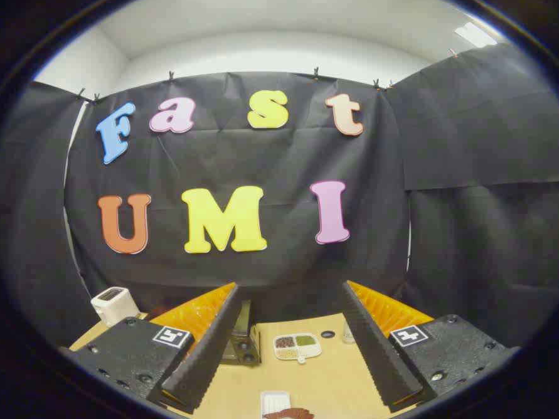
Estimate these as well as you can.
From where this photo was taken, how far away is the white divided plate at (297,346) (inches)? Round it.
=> approximately 22 inches
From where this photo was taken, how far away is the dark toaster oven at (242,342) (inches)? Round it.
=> approximately 16 inches
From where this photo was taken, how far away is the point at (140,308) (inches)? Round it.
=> approximately 28 inches
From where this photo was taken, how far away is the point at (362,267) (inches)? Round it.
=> approximately 34 inches
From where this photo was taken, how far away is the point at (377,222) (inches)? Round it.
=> approximately 34 inches
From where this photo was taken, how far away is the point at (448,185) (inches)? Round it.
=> approximately 24 inches
